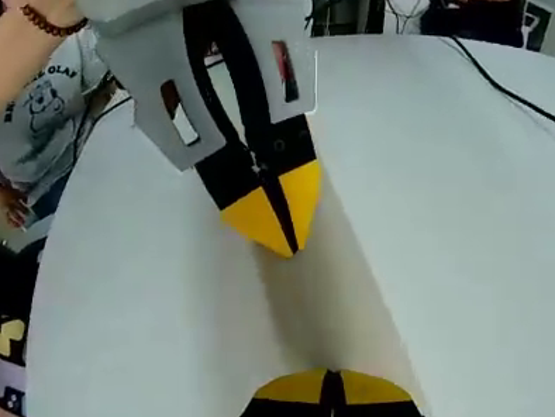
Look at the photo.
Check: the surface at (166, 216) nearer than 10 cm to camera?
No
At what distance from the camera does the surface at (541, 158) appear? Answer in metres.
Around 0.211 m
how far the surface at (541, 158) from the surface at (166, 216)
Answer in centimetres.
Around 35.7 cm
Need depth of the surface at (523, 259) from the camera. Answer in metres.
Around 0.152 m
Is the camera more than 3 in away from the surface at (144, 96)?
Yes
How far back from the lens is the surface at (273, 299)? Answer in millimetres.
Around 169 mm
